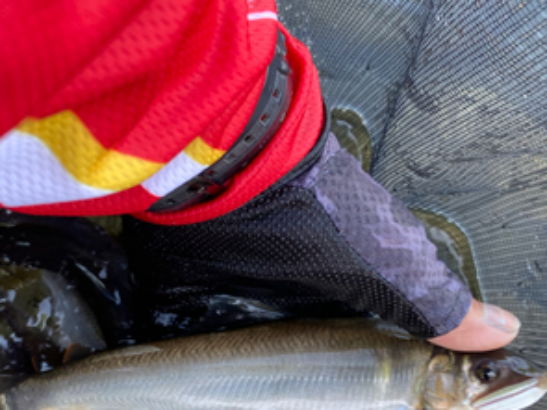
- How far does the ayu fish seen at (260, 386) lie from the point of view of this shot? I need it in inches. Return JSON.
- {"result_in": 10.0}
